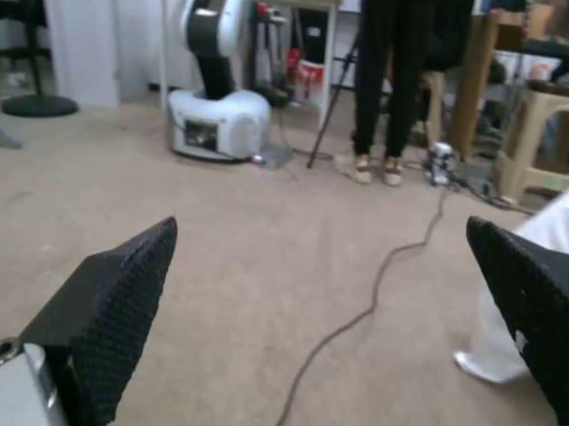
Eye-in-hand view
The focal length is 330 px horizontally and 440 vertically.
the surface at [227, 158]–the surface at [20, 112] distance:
4 ft
